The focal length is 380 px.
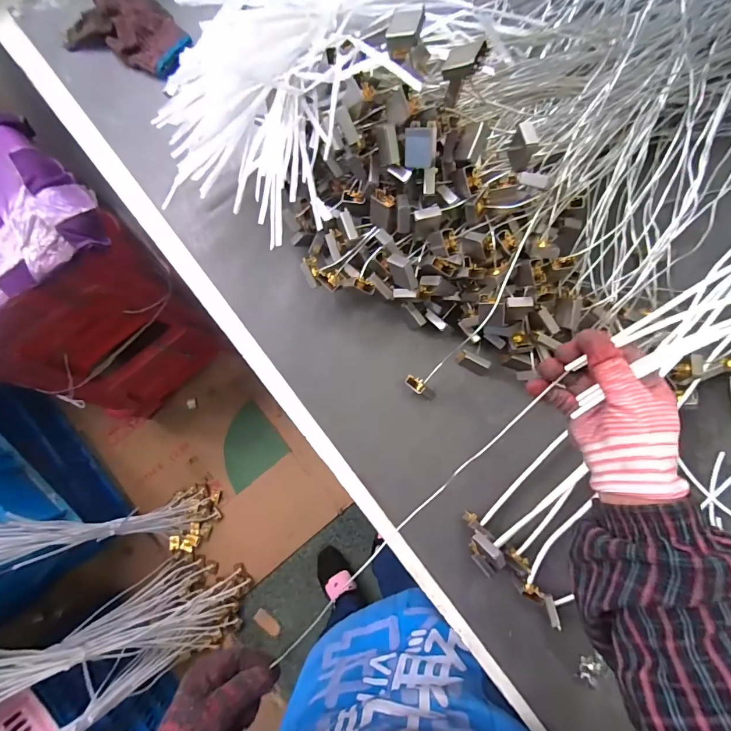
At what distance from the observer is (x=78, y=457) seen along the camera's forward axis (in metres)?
1.099

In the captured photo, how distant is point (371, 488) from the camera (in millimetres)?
460

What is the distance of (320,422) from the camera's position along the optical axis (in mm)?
469

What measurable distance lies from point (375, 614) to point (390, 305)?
57.2 cm

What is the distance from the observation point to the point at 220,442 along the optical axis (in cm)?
115.6

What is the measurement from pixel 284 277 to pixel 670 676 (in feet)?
1.622

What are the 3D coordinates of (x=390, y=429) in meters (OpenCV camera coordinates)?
(0.030, 0.079, 0.473)

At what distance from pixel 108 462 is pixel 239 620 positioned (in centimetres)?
63.0

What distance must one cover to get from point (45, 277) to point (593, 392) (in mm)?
706

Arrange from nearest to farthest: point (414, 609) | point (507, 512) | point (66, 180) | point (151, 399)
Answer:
point (507, 512) → point (66, 180) → point (414, 609) → point (151, 399)

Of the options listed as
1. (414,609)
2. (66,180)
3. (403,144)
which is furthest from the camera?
(414,609)

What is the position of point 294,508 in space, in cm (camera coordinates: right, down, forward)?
(-21.8, 43.0, 114.2)

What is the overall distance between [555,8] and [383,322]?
534 mm

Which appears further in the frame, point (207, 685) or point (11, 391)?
point (11, 391)

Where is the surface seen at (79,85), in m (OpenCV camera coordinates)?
(-0.389, -0.380, 0.496)

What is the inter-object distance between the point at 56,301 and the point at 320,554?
0.925 meters

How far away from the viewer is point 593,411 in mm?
332

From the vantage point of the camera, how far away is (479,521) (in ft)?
1.502

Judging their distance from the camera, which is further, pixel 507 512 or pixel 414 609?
pixel 414 609

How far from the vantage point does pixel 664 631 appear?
10.85 inches

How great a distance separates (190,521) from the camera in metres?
1.091

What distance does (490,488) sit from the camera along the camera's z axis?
47.0 centimetres

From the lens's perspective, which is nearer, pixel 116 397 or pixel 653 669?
pixel 653 669
